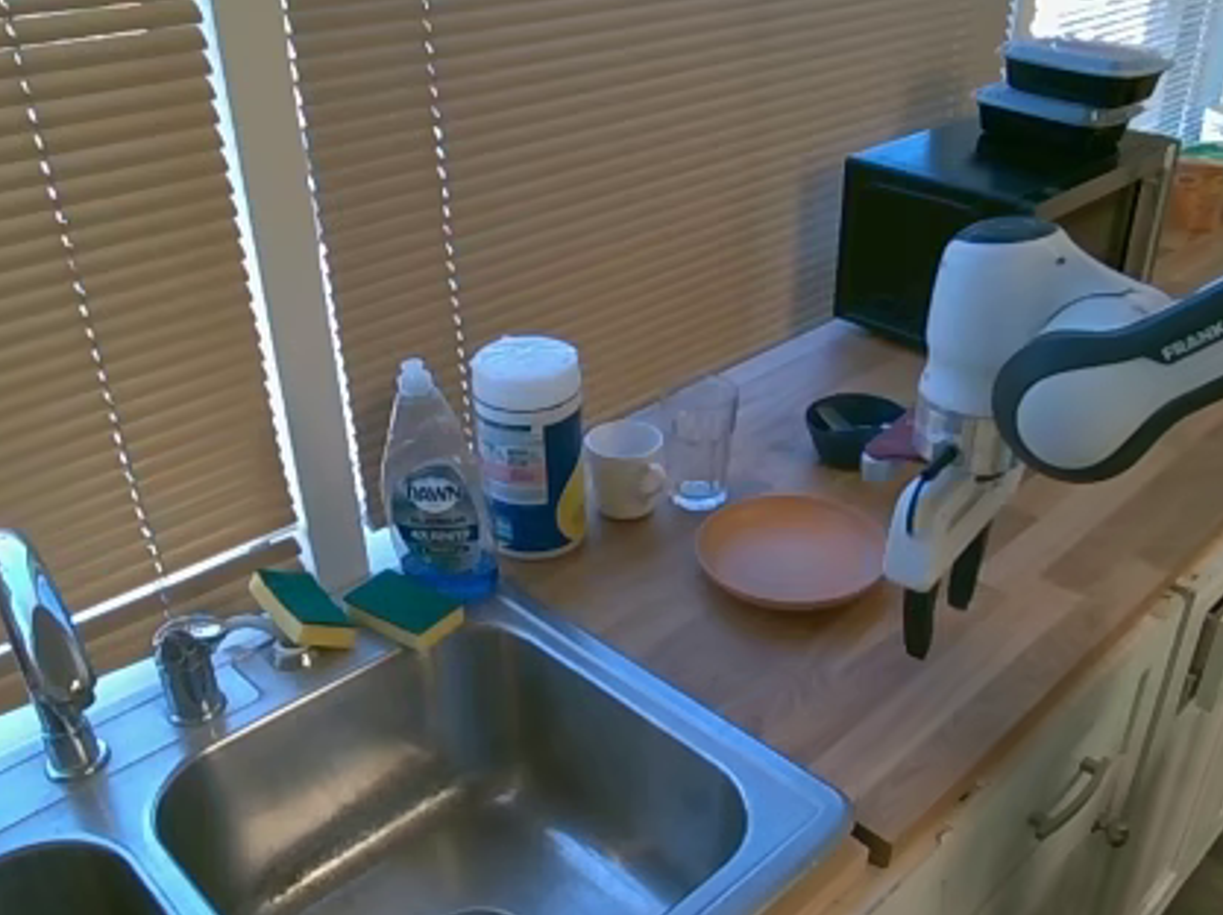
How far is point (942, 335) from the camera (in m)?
0.839
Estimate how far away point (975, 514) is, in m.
0.916
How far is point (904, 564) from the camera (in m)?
0.864
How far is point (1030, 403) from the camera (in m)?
0.732
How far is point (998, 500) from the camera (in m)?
0.958
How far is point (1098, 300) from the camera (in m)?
0.788
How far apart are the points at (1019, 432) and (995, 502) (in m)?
0.220
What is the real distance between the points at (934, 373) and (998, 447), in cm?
7.1
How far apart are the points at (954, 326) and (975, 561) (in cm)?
25.0
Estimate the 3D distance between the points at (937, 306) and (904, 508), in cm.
14.7
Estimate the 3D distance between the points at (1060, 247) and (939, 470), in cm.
17.4
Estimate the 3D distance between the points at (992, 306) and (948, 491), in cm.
13.7
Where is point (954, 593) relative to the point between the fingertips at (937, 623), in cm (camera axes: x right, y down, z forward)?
2.2, -2.2, 2.6
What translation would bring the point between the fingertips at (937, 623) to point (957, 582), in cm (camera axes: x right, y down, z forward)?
2.3, -3.3, 1.9
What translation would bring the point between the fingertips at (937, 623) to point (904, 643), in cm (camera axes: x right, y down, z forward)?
-3.5, 1.3, -3.2
